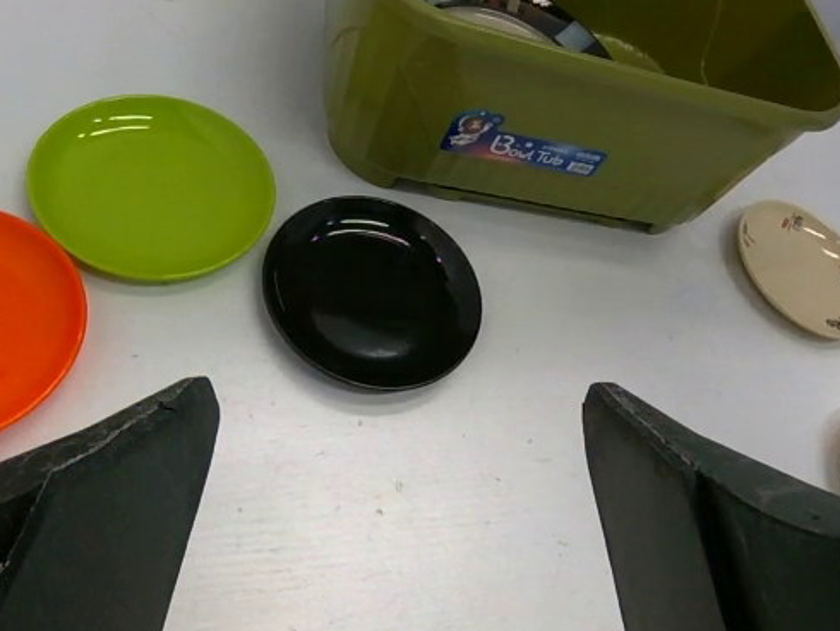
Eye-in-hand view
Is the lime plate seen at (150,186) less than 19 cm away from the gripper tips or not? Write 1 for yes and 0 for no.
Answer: 0
